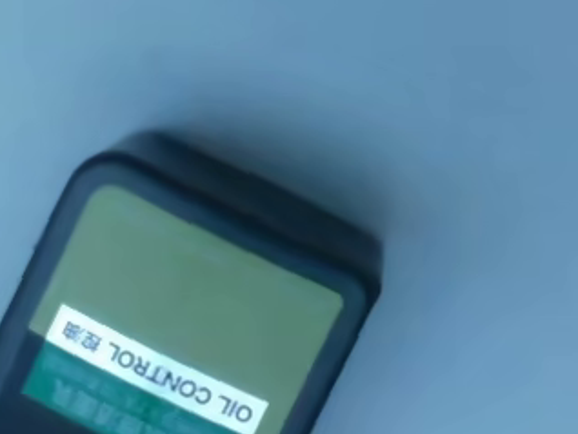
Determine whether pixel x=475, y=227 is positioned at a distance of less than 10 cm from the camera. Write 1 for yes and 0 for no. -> 0
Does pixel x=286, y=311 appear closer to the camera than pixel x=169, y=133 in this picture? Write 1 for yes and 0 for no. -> 1
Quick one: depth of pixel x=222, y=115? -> 24.8 cm.
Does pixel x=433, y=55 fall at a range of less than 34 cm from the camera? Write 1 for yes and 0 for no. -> 1
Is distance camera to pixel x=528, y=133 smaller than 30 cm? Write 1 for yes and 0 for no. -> 1
